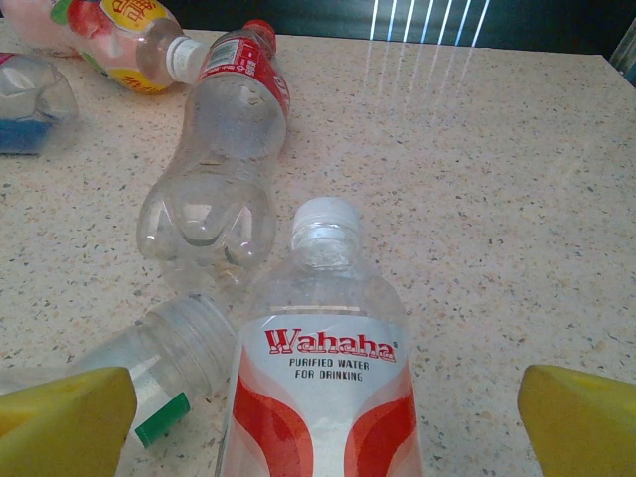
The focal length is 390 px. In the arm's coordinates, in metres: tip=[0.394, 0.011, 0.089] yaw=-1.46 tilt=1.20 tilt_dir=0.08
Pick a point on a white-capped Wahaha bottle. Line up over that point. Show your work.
White-capped Wahaha bottle: at (323, 388)
Spot straight below the gripper: (321, 408)
Error right in the picture ≈ 0.001 m
Error up in the picture ≈ 0.006 m
Picture right, in the arm's axes = (cos(yaw), sin(yaw)) = (cos(-1.46), sin(-1.46)) = (0.111, -0.994)
Picture up, in the arm's axes = (-sin(yaw), cos(yaw)) = (0.994, 0.111)
Move = error right * picture right + error up * picture up = 0.001 * (0.111, -0.994) + 0.006 * (0.994, 0.111) = (0.006, 0.000) m
Target = tip + move = (0.394, 0.011) + (0.006, 0.000) = (0.400, 0.011) m
Length of the move = sqrt(0.006^2 + 0.000^2) = 0.006 m
Already lined up (within 0.02 m)? 0.006 < 0.02, so yes
